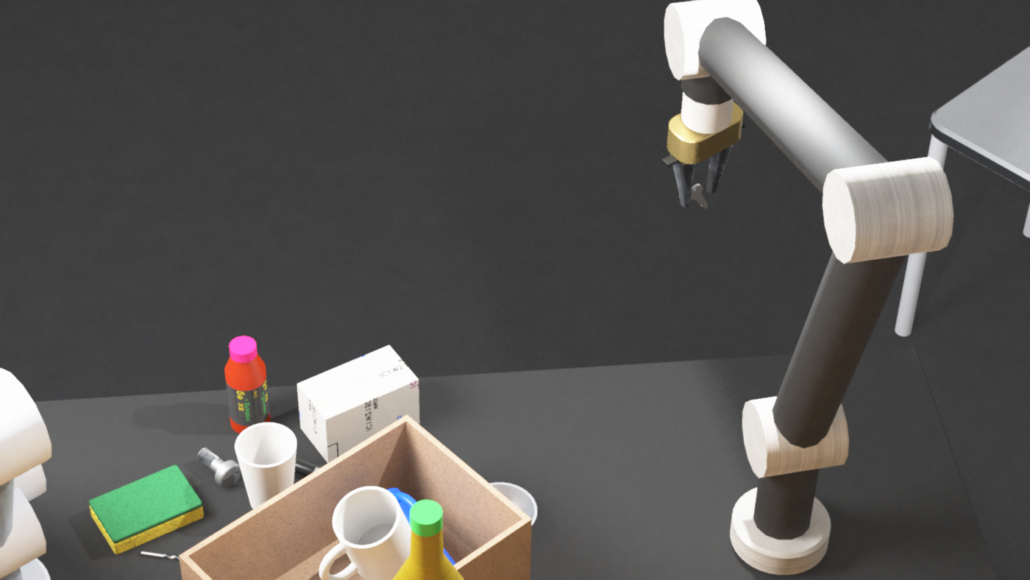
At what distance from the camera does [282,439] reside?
2268mm

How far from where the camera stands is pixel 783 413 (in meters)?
2.084

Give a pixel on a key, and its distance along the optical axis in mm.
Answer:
(697, 195), 2392 mm

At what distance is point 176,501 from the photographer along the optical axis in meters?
2.263

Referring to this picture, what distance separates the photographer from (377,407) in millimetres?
2330

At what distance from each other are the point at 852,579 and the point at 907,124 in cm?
194.6

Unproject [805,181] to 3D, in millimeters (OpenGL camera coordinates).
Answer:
(547, 205, -3888)

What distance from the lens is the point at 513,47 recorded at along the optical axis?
13.757 feet

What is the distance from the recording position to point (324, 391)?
7.624 feet

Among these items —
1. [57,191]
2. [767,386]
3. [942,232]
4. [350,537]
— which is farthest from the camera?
[57,191]

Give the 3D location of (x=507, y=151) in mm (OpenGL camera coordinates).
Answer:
(-15, 264, -3941)

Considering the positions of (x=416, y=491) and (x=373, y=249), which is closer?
(x=416, y=491)

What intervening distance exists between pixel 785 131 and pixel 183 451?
0.824m

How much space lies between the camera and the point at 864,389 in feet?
8.010

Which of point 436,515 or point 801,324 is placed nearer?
point 436,515

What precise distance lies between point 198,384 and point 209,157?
61.2 cm

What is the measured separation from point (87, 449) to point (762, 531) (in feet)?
2.525

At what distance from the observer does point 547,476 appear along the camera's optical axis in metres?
2.331
